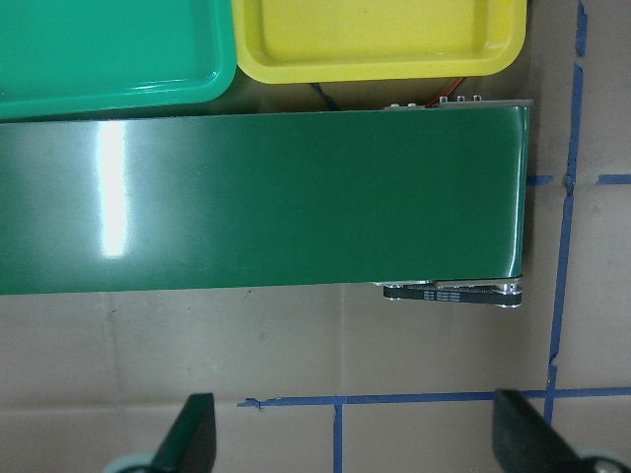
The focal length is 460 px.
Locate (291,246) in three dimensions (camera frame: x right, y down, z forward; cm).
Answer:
(-2.6, 1.2, 39.9)

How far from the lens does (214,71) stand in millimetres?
426

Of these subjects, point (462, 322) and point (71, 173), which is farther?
point (462, 322)

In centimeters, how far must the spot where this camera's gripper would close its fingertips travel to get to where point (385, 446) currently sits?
41.3

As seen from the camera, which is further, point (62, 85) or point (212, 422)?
point (62, 85)

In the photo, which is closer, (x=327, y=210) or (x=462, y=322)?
(x=327, y=210)

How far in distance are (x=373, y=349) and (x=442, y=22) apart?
339mm

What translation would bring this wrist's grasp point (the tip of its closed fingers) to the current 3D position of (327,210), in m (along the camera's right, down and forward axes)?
(-0.005, -0.080, 0.234)

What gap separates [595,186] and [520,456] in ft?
1.384

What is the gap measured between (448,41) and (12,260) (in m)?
0.444

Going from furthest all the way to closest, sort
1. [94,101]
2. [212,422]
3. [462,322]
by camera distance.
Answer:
[462,322]
[94,101]
[212,422]

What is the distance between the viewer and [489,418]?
518 mm

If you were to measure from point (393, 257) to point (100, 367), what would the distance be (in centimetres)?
34.4

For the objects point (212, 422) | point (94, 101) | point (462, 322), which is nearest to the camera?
point (212, 422)

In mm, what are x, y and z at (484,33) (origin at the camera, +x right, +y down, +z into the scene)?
(154, -189, 428)

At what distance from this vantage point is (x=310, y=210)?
39.3 centimetres

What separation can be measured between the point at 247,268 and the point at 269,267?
19mm

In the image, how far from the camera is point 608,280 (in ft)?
1.595

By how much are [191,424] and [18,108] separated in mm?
413

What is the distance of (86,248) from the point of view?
0.396m

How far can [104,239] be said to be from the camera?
395mm

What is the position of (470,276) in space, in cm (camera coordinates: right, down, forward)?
(13.3, 3.8, 40.7)

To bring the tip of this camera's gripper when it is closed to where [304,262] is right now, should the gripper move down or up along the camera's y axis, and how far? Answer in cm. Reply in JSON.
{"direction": "up", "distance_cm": 3.4}

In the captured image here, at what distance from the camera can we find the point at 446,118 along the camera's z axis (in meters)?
0.379

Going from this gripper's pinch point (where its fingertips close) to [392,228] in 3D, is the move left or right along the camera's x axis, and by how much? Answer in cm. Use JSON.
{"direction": "right", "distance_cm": 5.1}

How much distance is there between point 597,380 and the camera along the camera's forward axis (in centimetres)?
51.1

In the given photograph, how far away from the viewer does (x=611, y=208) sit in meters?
0.470
